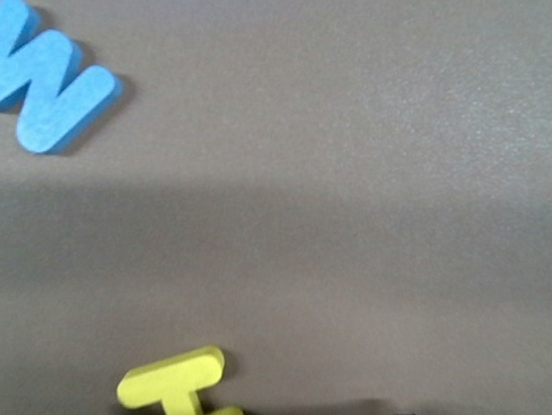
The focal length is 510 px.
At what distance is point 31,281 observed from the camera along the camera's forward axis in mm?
154

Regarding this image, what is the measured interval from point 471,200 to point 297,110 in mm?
57

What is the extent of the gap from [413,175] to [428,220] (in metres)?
0.014

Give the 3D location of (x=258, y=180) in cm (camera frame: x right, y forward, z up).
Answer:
(-0.5, 15.1, 0.8)

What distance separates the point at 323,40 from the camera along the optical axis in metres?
0.148

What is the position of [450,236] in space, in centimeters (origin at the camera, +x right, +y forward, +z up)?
(5.1, 15.0, -0.9)

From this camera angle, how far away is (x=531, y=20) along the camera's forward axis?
0.481ft

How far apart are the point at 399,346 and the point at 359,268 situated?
2.7 cm

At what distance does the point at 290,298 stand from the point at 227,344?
2.4 cm

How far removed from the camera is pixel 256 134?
0.150 meters

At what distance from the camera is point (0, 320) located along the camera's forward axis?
6.10 inches

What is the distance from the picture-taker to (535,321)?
151mm

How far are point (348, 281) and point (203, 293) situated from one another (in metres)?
0.044

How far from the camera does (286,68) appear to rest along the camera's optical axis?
5.86 inches

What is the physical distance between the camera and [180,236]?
0.152 m

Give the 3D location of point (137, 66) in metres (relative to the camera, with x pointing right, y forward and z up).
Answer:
(-0.040, 0.150, 0.040)

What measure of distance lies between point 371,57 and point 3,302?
13.2 cm

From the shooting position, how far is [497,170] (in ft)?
0.489
